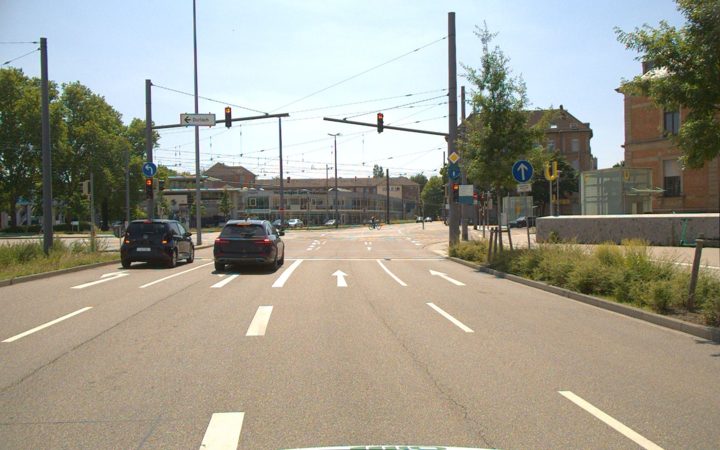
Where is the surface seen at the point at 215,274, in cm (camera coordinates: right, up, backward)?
(-422, -142, -1696)

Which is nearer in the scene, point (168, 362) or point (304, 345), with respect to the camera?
point (168, 362)

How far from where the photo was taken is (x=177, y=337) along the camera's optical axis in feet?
26.0

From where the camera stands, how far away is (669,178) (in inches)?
1972

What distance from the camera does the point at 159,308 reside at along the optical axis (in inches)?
412

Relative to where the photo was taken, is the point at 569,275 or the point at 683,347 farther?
the point at 569,275

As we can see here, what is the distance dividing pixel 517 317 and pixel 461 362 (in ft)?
11.5

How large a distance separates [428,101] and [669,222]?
1186 cm

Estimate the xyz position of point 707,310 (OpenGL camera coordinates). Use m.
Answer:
(4.88, -1.22, -8.65)

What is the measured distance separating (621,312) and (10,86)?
272 ft

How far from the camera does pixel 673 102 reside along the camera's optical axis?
383 inches

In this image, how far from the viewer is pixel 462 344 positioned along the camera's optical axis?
7663 mm

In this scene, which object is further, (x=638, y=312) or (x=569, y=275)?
(x=569, y=275)

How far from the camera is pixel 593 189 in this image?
4037cm

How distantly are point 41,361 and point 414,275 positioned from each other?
11.8 metres

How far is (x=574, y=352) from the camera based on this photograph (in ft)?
23.6

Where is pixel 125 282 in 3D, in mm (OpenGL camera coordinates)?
(-5842, -1413, -14692)

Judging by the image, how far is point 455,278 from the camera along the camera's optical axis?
1644 centimetres

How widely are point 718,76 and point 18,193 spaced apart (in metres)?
84.4

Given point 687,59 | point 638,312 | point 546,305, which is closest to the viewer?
point 687,59

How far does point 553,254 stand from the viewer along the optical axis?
15583mm

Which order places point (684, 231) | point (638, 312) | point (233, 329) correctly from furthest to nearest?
1. point (684, 231)
2. point (638, 312)
3. point (233, 329)

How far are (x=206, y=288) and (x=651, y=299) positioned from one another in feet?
29.2
